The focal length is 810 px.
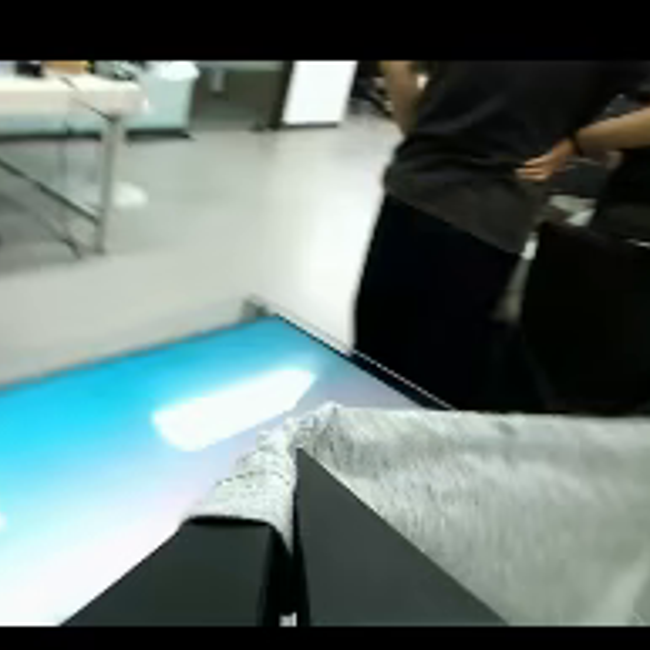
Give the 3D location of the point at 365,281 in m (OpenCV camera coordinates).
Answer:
(0.093, -0.101, 1.881)

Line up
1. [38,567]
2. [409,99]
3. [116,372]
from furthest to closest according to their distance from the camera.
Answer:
1. [409,99]
2. [116,372]
3. [38,567]

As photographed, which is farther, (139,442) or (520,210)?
(520,210)

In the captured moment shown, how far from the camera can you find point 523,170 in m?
1.585

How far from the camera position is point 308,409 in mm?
1266

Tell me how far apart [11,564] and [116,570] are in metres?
0.112

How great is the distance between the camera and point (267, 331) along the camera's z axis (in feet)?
4.817

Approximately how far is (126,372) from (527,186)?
86.1cm

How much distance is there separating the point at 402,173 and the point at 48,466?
37.61 inches

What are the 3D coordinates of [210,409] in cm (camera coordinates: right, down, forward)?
(-17.2, 12.7, 120.5)

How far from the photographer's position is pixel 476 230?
1622 mm

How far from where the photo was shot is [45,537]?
893 millimetres

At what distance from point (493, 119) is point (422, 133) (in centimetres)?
14.0

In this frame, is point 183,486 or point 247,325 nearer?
point 183,486

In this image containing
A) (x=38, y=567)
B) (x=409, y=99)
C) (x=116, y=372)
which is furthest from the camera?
(x=409, y=99)

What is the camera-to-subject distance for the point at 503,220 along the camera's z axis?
1.619 m

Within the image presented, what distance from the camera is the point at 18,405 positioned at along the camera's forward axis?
43.24 inches

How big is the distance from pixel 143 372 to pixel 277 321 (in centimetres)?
34.0

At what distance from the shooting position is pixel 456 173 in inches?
62.97

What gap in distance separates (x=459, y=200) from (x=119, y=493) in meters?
0.930

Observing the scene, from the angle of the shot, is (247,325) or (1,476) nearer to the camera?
(1,476)

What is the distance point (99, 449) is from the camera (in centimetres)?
105.8

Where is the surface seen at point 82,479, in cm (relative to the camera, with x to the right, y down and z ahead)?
(-30.4, 19.5, 99.6)
